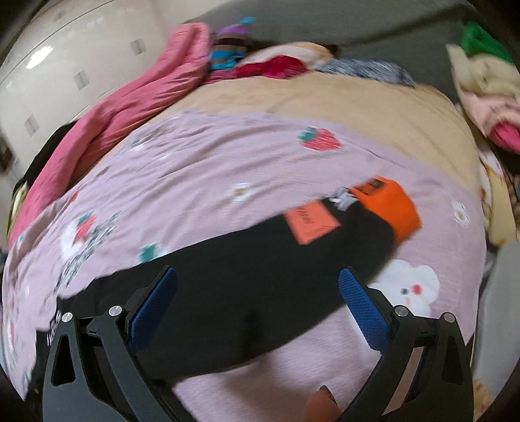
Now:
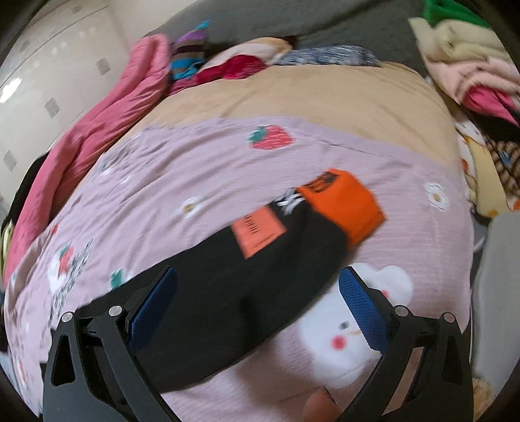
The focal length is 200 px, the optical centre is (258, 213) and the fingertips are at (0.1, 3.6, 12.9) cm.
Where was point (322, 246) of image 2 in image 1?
[372, 241]
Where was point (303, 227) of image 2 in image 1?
[355, 223]
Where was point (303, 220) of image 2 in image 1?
[355, 217]
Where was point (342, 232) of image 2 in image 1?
[390, 232]
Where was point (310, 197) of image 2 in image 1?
[361, 199]
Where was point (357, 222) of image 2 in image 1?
[400, 226]
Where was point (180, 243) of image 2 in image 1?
[229, 225]
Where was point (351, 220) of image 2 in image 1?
[396, 223]
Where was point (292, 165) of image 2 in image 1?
[341, 168]
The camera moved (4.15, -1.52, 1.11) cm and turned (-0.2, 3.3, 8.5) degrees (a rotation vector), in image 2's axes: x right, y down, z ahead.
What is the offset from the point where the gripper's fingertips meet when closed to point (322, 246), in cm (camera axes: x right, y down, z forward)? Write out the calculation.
In image 1: (372, 241)
Lens distortion: too large to triangulate
Depth ~ 14.2 cm
Right of the camera ~ 4.7 cm
Down from the camera ~ 2.4 cm
Offset = (right, down, depth) - fingertips = (4.7, 2.4, 14.2) - (0.1, 3.6, 12.9) = (4.6, -1.2, 1.3) cm
Between the fingers? no
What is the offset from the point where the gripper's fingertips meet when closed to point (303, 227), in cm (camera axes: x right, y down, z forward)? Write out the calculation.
In image 1: (355, 223)
Lens distortion: too large to triangulate
Depth ~ 15.8 cm
Right of the camera = (x - centre x) * depth / focal length = (303 - 258) * 15.8 / 200 = 3.6 cm
Down from the camera = (y - centre y) * depth / focal length = (227 - 213) * 15.8 / 200 = 1.1 cm
Offset = (right, down, depth) - fingertips = (3.6, 1.1, 15.8) - (0.1, 3.6, 12.9) = (3.5, -2.5, 2.9) cm
Between the fingers? no
